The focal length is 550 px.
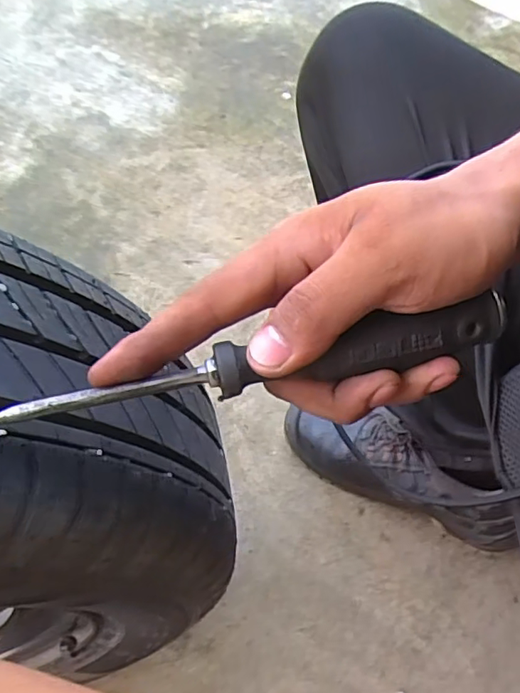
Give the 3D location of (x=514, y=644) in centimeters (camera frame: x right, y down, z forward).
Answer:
(26.4, 30.8, 56.6)

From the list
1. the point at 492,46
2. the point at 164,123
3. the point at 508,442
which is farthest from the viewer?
the point at 492,46

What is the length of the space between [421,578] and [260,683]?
0.199m

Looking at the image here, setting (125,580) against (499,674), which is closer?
(125,580)

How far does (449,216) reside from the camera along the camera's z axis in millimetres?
190

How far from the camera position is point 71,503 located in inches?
8.75

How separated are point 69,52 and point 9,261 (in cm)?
114.9

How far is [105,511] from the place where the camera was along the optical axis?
0.773 ft

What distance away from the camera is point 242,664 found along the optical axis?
1.906 ft

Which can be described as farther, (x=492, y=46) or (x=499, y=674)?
(x=492, y=46)

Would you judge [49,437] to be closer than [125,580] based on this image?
Yes

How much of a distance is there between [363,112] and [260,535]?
1.542 feet

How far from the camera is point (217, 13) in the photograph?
1282mm

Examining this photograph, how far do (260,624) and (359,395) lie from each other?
47.7 cm

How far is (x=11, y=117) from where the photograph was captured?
1.082 metres

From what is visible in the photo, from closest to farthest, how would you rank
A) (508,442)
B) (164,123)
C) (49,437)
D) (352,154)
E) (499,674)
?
(49,437) < (508,442) < (352,154) < (499,674) < (164,123)

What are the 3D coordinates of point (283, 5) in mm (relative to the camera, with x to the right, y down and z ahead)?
(60, -850, 1345)

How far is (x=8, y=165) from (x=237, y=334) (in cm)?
55.3

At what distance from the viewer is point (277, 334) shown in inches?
7.78

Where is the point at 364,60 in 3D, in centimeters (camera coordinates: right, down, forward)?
(7.4, -20.3, 38.0)

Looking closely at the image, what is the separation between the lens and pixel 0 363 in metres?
0.220

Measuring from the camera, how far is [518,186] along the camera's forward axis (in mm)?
207

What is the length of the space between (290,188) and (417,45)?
1.942ft
